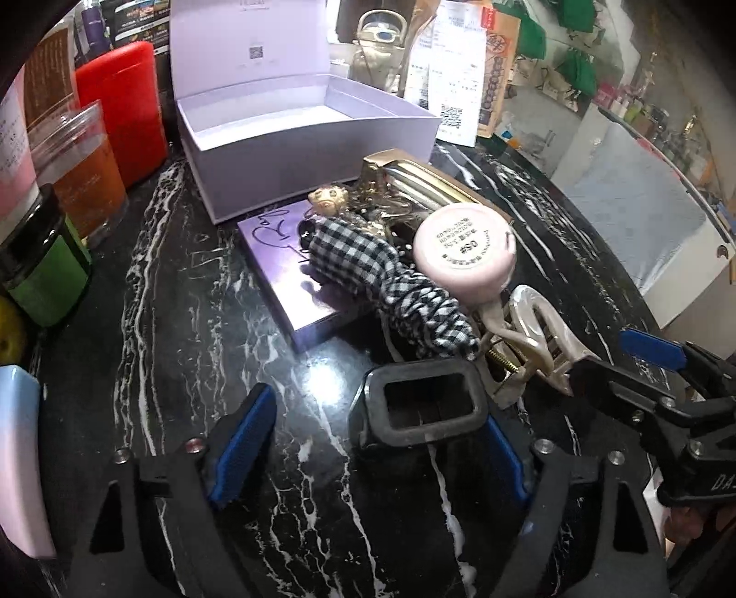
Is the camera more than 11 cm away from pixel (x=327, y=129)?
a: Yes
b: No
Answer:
a
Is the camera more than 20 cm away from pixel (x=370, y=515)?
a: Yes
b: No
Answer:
b
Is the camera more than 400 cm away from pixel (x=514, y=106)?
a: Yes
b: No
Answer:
b
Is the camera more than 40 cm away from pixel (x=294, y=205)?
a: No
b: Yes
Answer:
a
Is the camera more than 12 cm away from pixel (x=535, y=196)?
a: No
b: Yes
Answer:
b
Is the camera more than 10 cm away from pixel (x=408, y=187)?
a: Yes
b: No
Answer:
a
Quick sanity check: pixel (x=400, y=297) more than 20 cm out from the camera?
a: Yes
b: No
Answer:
b
